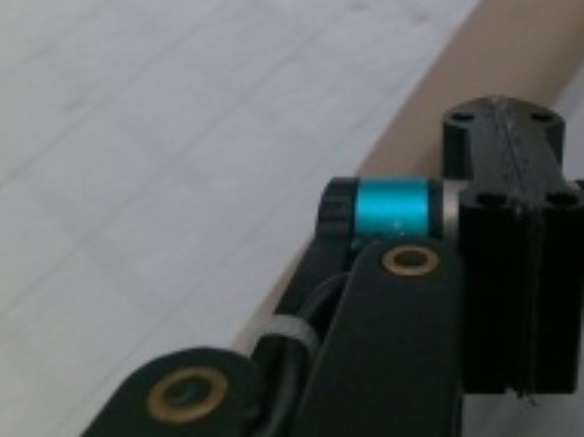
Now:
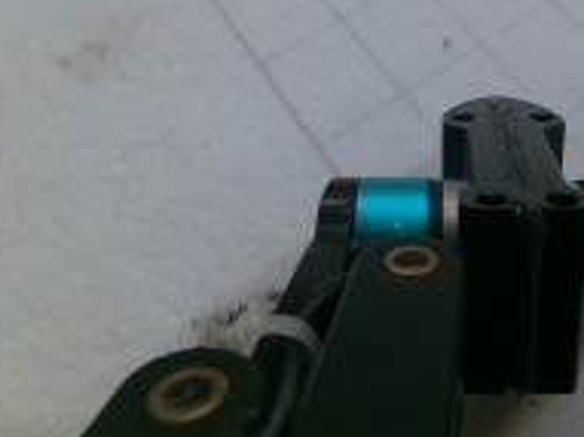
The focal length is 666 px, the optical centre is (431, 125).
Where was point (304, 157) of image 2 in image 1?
out of view
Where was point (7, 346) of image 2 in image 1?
out of view
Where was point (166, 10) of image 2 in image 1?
out of view
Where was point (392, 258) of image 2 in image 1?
on the gripper
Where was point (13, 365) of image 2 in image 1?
out of view
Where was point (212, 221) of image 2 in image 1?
out of view
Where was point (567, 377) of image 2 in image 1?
on the gripper
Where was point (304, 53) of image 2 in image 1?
out of view
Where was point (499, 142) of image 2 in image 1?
on the gripper
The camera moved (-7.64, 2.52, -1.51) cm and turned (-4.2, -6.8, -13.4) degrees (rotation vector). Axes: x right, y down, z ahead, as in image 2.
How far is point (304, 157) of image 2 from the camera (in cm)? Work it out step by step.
Match in image 1: out of view, so can't triangulate
Depth: about 12.7 cm
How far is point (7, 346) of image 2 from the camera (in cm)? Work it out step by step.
Match in image 1: out of view, so can't triangulate
Depth: about 11.1 cm
